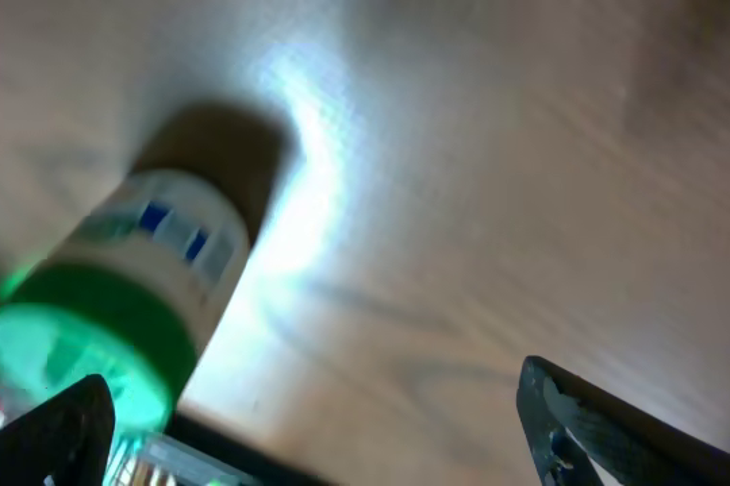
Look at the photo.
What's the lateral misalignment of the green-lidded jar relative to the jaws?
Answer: 5.7 cm to the left.
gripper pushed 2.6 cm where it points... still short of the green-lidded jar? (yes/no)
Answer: Yes.
